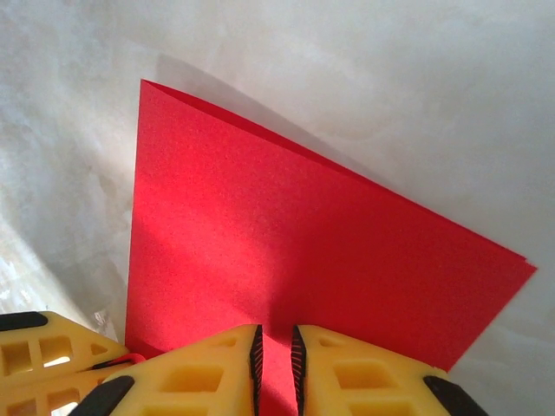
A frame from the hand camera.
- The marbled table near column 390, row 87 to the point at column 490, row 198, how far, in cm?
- 2.7cm
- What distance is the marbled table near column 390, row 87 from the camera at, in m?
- 0.064m
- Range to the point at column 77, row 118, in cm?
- 11.9cm
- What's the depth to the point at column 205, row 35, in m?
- 0.083m
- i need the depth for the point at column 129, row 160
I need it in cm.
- 11.0cm
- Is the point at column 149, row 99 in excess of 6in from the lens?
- no
